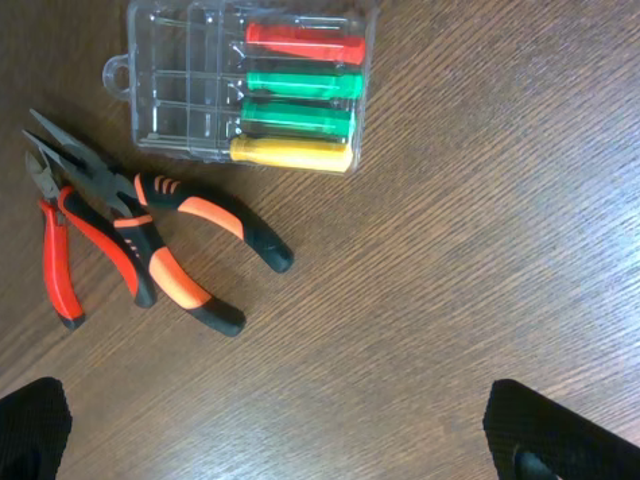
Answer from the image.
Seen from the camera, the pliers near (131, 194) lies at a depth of 0.231m.
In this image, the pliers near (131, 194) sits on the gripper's left.
